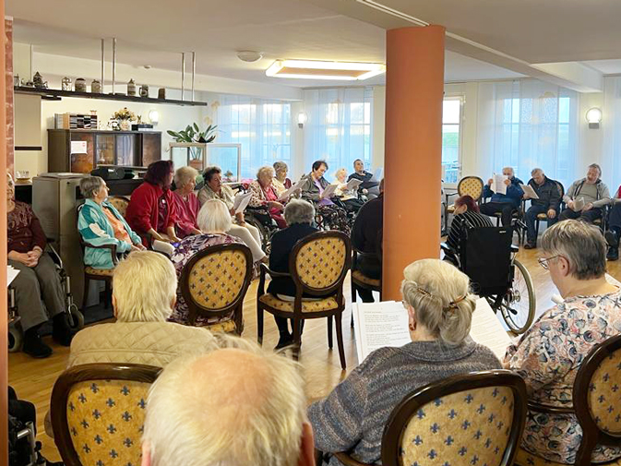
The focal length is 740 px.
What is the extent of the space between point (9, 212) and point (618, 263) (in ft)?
22.7

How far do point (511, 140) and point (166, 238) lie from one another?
7275 mm

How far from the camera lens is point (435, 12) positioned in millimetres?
4427

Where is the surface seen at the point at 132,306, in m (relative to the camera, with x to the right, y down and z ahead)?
(-0.61, 0.25, 2.58)

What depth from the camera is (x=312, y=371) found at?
458 cm

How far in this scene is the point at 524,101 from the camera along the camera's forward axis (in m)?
11.6

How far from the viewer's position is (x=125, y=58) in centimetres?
926

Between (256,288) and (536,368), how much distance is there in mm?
4951

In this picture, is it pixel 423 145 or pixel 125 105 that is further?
pixel 125 105

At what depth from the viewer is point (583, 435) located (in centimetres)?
231

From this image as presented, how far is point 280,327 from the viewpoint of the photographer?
5065 mm

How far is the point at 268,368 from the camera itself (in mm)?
1030

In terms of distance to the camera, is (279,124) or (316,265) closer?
(316,265)

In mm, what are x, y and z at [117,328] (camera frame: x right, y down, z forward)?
(-635, 314, 2479)

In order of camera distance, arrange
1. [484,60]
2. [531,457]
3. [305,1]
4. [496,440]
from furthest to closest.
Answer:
[484,60] > [305,1] > [531,457] > [496,440]

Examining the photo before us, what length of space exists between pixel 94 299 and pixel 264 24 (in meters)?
2.65

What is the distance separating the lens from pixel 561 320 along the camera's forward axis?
7.91 feet

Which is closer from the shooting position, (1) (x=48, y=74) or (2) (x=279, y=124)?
(1) (x=48, y=74)

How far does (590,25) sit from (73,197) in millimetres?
3922

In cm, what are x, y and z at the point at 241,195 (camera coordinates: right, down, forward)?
(-72, -39, 775)

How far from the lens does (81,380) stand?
80.6 inches

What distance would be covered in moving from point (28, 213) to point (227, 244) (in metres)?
1.73

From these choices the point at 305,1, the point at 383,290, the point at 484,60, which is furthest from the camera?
the point at 484,60
